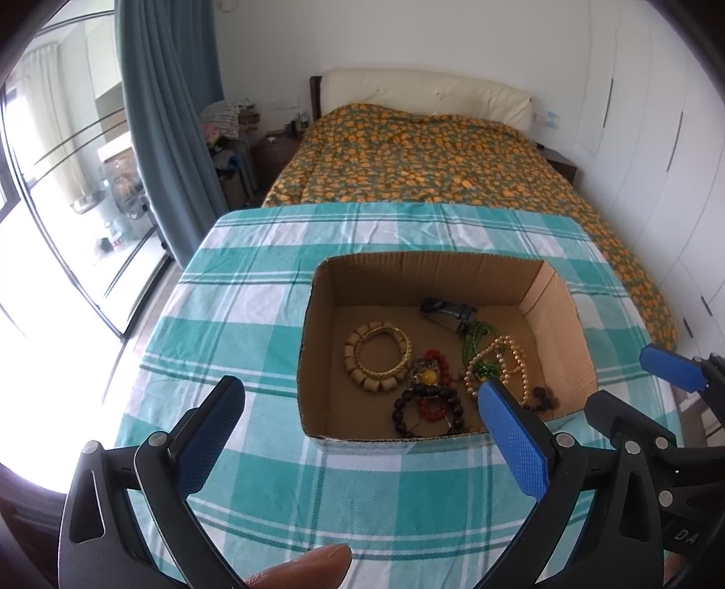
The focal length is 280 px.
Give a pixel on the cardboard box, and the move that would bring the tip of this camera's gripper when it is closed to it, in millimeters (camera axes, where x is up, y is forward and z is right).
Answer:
(317, 313), offset (21, 169, -45)

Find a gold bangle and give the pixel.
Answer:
(379, 360)

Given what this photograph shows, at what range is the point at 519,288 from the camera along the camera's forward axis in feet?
1.128

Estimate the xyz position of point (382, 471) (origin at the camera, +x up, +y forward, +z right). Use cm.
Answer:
(-17.3, 24.4, 2.3)

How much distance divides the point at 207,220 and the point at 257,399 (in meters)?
1.633

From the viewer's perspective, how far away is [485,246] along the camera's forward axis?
0.463 metres

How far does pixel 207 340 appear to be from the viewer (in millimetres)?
354

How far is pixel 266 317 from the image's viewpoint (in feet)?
1.244

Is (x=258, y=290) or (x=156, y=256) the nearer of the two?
(x=258, y=290)

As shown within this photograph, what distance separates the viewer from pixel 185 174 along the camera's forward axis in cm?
127.0

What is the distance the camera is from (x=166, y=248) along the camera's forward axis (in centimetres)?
155.0

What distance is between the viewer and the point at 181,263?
60.75 inches

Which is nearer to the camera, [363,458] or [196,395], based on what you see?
[363,458]

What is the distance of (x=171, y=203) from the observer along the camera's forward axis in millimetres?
1301

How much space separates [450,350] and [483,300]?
91mm

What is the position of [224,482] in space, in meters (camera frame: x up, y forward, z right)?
(-0.198, 0.230, -0.147)

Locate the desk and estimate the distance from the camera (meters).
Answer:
(254, 290), 0.414 meters

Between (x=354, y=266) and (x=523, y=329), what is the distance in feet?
0.814

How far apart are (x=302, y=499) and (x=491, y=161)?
1868 millimetres

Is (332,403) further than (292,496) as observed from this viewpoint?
Yes
